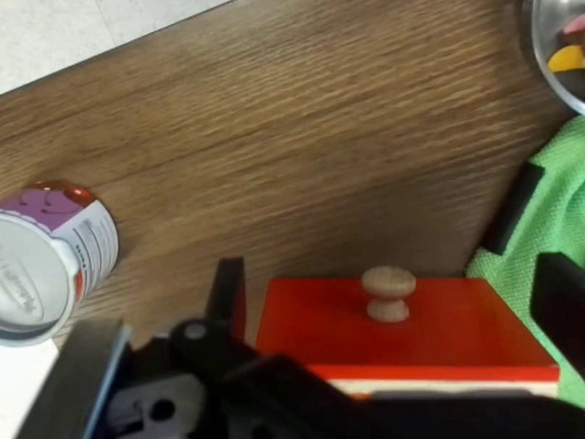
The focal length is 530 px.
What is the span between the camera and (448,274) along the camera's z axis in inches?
11.35

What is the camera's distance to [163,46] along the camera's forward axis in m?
0.27

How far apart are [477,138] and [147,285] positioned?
19.6 centimetres

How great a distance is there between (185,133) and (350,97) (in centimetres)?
8.7

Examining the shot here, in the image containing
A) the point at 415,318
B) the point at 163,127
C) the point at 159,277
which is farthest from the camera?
the point at 159,277

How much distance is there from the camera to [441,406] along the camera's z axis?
0.09m

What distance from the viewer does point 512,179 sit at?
0.27 meters

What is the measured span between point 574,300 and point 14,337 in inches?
9.40

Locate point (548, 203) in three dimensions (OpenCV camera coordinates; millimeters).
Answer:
(126, -8, 258)

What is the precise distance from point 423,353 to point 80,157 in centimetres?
20.3

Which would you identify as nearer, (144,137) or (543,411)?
(543,411)

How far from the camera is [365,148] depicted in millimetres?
271

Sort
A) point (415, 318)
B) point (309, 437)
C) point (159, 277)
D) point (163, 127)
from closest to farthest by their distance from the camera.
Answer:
point (309, 437), point (415, 318), point (163, 127), point (159, 277)

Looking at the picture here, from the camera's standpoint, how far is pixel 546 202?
25.9 cm

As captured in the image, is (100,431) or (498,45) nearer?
(100,431)

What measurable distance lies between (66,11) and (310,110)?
886mm

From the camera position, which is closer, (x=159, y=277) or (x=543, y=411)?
(x=543, y=411)

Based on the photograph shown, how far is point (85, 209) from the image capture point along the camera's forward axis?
0.904 feet

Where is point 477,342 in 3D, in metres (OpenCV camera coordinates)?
(0.072, 0.048, 0.205)

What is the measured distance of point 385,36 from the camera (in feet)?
0.83

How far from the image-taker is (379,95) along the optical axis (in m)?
0.26

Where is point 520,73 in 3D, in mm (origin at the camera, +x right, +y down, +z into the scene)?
(110, -70, 254)

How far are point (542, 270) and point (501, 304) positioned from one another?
9.5 cm
